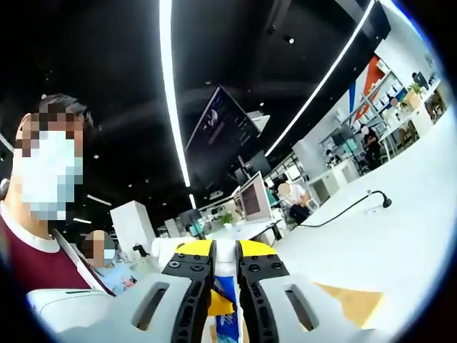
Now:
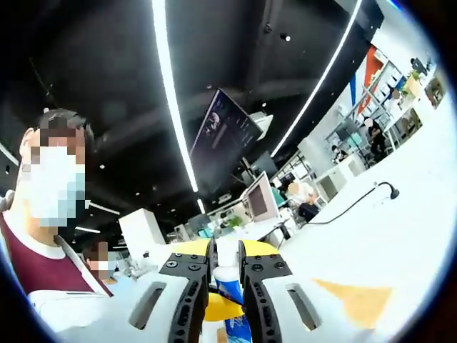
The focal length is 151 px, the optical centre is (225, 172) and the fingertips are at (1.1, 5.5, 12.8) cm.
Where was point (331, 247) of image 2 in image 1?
[320, 250]
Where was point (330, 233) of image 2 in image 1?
[320, 236]
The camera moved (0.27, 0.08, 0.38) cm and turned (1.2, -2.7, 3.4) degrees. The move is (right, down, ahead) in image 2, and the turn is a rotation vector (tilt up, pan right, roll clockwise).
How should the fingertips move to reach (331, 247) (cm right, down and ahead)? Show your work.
In image 1: (320, 250)
Lens distortion: too large to triangulate
Estimated depth ≈ 17.5 cm
Right of the camera ≈ 16.9 cm
Down from the camera ≈ 11.9 cm
From the fingertips = (right, down, depth) - fingertips = (16.9, 11.9, 17.5) - (1.1, 5.5, 12.8) = (15.8, 6.4, 4.7) cm
Is that point where the fingertips would close? no
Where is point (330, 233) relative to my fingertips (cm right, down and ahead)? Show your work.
In image 1: (320, 236)
Lens distortion: too large to triangulate
Estimated depth ≈ 23.1 cm
Right of the camera ≈ 20.9 cm
Down from the camera ≈ 12.1 cm
From the fingertips = (right, down, depth) - fingertips = (20.9, 12.1, 23.1) - (1.1, 5.5, 12.8) = (19.8, 6.6, 10.3) cm
Is that point where the fingertips would close? no
